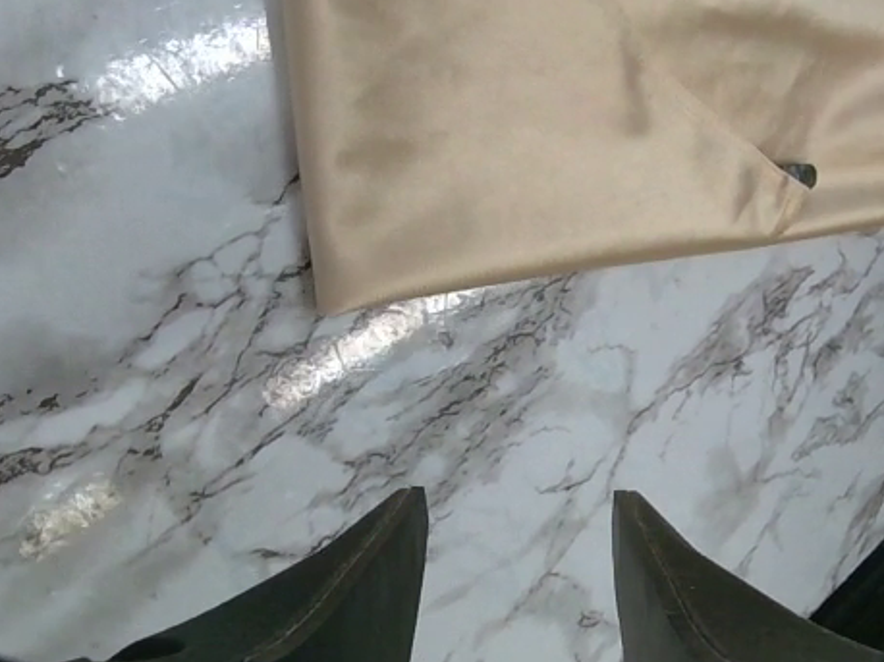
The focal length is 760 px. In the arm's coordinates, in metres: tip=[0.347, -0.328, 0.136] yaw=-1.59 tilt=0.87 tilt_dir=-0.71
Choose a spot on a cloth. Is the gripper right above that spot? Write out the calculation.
Cloth: pixel (520, 107)
Where the gripper would land: (310, 401)
Offset right in the image ≈ 0.079 m
Offset up in the image ≈ 0.094 m
Image right, in the arm's axes = (cos(yaw), sin(yaw)) = (cos(-1.59), sin(-1.59)) = (-0.019, -1.000)
Image up, in the arm's axes = (-sin(yaw), cos(yaw)) = (1.000, -0.019)
Move = offset right · image right + offset up · image up = 0.079 · (-0.019, -1.000) + 0.094 · (1.000, -0.019) = (0.092, -0.081) m
Target = tip + move = (0.347, -0.328) + (0.092, -0.081) = (0.439, -0.409) m
Length of the move = √(0.092² + (-0.081)²) = 0.123 m
Lined up (within 0.02 m)? 0.123 ≥ 0.02, so no
